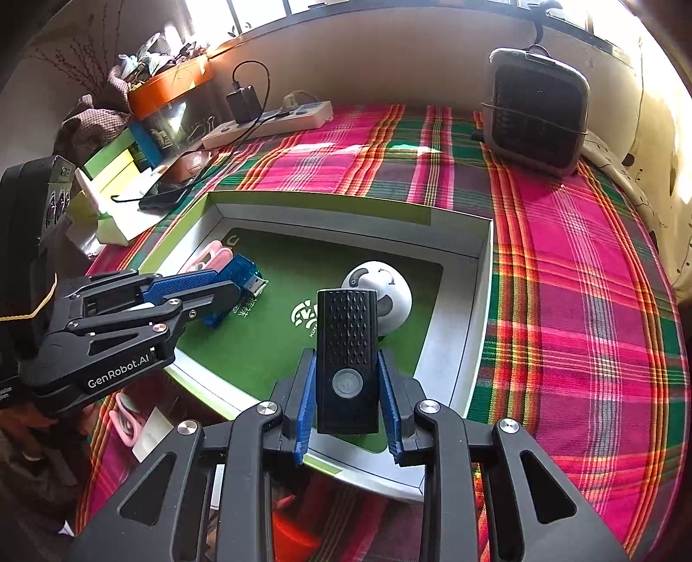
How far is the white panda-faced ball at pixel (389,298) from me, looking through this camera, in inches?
It's 5.2 in away.
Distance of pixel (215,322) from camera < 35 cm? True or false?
True.
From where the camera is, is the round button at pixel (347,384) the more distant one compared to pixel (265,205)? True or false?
False.
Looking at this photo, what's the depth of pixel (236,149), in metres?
It's about 0.372 m away.
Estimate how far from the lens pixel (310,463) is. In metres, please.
I'd say 0.084 m.
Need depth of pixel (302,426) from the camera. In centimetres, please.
Somewhere near 7.5 cm.
